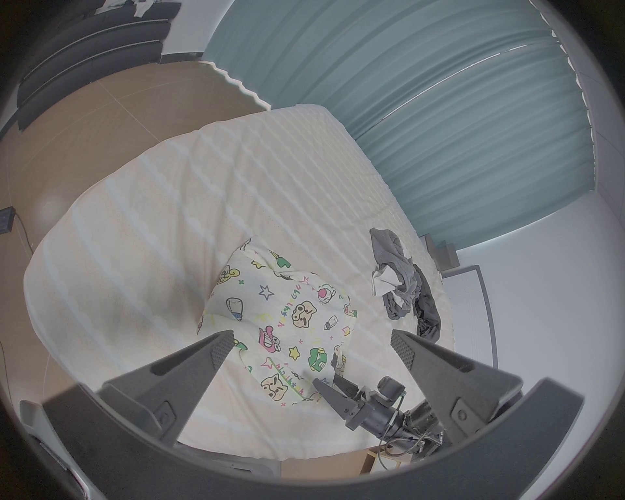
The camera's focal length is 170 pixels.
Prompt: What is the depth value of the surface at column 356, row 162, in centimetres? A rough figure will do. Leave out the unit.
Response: 87

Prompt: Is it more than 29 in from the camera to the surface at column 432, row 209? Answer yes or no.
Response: Yes.

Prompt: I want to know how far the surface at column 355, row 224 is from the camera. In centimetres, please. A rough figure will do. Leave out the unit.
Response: 61

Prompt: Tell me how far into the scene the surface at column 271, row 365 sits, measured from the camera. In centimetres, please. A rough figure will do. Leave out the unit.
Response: 23

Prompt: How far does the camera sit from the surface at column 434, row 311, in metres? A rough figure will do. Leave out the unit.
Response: 0.71

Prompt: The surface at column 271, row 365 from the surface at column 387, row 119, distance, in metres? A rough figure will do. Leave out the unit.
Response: 1.54

